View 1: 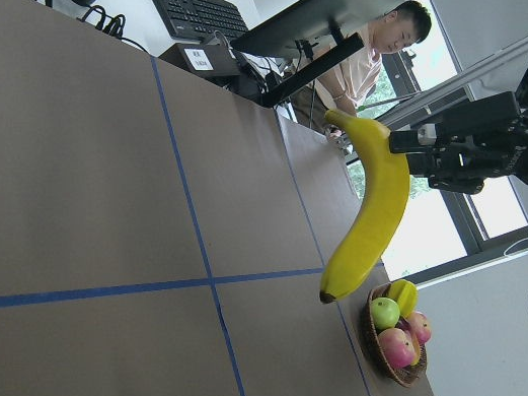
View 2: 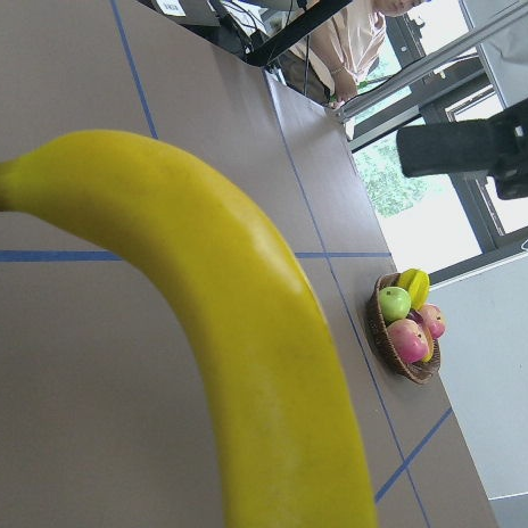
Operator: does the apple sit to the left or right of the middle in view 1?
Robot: Right
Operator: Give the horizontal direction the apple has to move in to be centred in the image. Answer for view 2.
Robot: Left
